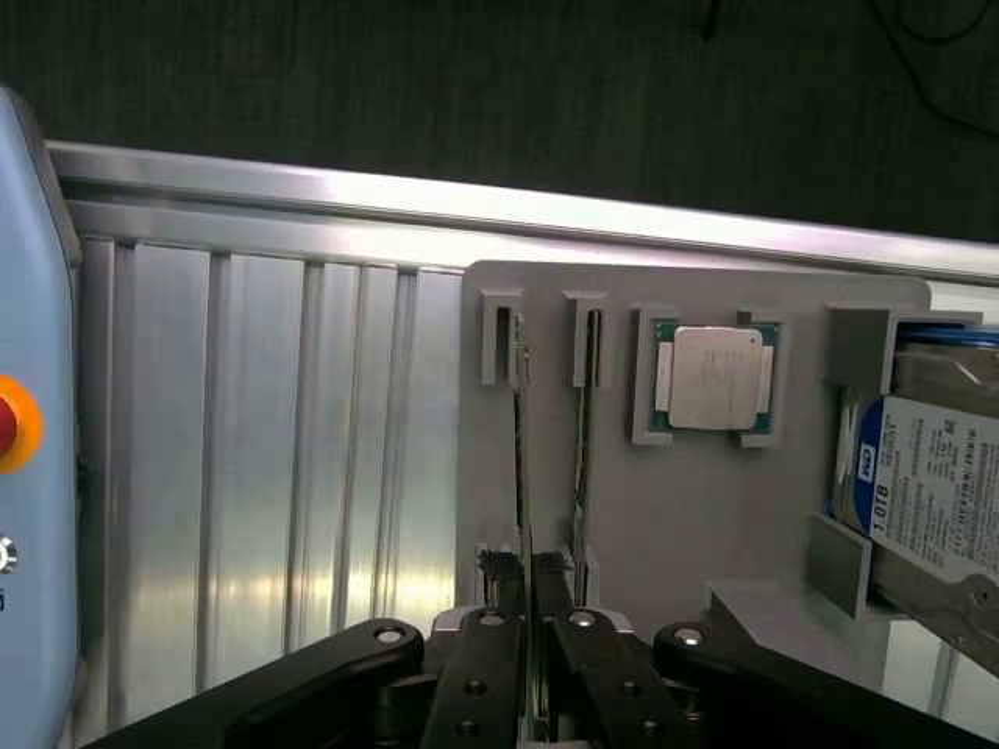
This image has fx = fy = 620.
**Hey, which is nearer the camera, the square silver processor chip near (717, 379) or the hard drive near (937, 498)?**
hard drive

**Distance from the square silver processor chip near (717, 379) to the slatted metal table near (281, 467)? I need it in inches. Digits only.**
7.5

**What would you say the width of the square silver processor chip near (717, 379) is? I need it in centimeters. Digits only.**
3.7

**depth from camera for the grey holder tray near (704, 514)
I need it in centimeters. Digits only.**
27.5

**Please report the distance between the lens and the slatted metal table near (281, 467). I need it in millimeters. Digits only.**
271

